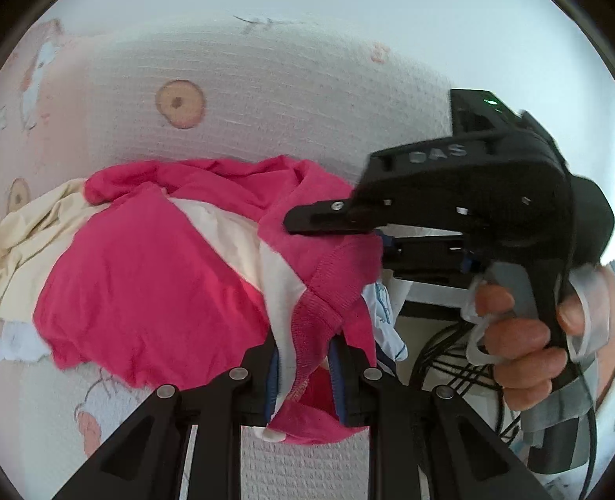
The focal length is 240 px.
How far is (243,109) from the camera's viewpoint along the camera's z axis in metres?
0.209

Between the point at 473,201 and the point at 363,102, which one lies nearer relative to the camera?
the point at 473,201

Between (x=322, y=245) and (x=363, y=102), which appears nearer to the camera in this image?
(x=322, y=245)

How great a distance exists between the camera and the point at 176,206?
201 mm

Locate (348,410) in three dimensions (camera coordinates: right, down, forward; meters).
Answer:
(0.014, 0.052, 0.066)

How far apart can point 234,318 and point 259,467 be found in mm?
136

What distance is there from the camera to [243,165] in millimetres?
237

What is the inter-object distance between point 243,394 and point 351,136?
237 mm

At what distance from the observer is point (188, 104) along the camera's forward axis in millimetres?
200

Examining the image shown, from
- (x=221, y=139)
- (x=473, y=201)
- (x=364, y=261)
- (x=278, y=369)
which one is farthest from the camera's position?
(x=221, y=139)

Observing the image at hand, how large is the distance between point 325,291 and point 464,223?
0.072 meters

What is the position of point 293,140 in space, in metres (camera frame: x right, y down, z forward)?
(-0.014, -0.114, 0.233)

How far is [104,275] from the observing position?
0.492 feet

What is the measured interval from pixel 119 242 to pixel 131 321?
0.070 meters

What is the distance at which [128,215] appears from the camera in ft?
0.602

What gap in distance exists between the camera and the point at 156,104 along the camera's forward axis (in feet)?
0.641

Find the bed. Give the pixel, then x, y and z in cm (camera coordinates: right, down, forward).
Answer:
(268, 94), at (-3.7, -15.2, 20.0)

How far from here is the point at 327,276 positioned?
121 millimetres

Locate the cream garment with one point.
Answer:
(29, 247)
